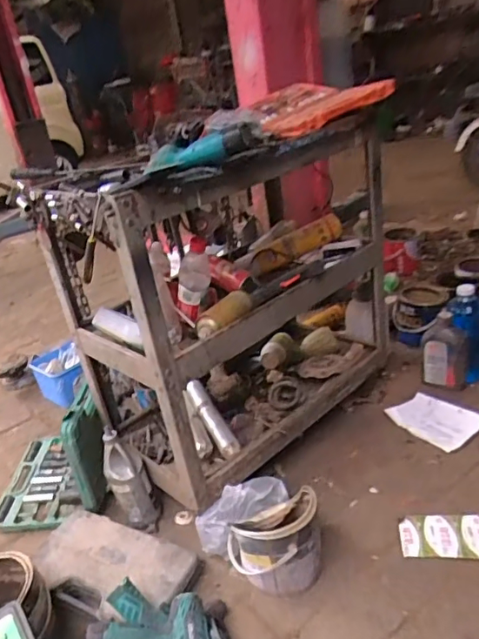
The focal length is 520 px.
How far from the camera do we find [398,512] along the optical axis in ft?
3.58

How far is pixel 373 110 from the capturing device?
1.17m

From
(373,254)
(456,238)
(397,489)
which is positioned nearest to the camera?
(397,489)

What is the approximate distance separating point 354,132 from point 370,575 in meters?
0.91

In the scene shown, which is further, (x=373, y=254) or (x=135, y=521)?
(x=373, y=254)

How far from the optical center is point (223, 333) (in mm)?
966

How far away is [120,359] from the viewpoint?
3.143 ft

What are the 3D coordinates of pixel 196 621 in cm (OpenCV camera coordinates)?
(-6.9, 48.4, 81.3)

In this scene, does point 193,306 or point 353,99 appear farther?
point 353,99

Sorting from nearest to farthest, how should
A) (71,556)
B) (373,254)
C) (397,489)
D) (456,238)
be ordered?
(71,556)
(397,489)
(373,254)
(456,238)

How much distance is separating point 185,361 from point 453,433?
751 mm

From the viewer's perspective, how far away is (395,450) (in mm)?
1260

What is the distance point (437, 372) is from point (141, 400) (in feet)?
2.66

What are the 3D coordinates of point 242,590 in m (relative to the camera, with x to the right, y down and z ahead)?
(0.005, 0.509, 0.957)

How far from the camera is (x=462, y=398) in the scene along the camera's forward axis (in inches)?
55.51

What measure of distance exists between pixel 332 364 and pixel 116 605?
793 mm

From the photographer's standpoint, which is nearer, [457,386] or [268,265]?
[268,265]

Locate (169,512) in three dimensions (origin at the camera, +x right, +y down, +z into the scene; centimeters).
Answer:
(-15.8, 42.9, 113.1)

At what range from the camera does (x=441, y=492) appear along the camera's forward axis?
1.13 m

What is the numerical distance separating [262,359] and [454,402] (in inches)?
19.85

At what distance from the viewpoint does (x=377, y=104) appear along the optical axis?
116.3cm

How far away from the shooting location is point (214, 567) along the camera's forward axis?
1026 mm

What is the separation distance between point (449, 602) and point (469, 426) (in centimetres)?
48.8
